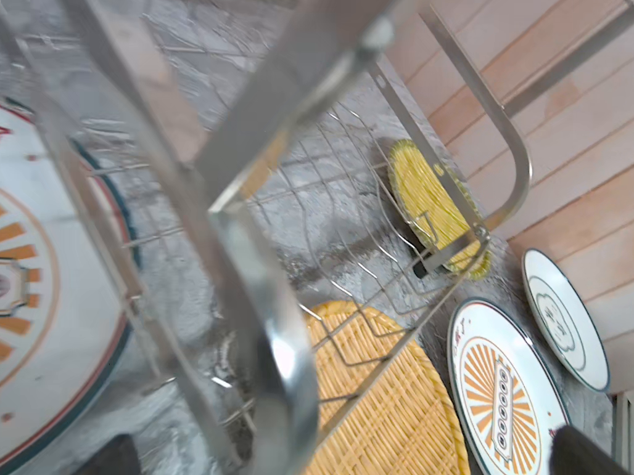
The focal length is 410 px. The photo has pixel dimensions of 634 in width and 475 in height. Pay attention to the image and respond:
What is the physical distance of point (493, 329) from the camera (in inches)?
17.25

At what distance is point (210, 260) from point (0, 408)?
14.8 cm

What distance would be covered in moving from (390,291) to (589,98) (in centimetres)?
45.7

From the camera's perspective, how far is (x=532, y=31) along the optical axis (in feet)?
1.957

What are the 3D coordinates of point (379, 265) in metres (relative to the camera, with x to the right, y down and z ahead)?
(0.060, 0.025, 0.387)

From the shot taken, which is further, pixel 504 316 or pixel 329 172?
pixel 504 316

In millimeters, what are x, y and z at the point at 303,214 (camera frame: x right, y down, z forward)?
(-11, -19, 352)

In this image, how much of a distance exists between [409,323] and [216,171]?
0.313m

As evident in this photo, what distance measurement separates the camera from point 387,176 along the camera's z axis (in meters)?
0.473

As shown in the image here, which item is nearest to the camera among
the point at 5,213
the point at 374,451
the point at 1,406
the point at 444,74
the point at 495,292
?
the point at 1,406

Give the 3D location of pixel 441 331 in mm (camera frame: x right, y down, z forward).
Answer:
(123, 85, 400)

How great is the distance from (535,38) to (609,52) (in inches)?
4.01

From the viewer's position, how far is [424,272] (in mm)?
419

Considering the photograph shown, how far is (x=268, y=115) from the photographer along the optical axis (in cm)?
7.9

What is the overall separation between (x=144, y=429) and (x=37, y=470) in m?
0.042

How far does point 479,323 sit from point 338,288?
0.181m

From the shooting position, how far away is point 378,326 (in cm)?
31.5

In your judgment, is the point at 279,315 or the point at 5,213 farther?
the point at 5,213

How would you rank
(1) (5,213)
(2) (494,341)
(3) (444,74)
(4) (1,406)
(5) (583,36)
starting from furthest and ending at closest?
(3) (444,74) → (5) (583,36) → (2) (494,341) → (1) (5,213) → (4) (1,406)

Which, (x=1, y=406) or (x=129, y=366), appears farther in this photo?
(x=129, y=366)

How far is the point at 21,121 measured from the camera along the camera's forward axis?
0.237 metres

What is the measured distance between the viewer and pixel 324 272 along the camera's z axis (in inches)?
13.08

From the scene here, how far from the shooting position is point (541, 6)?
582 millimetres
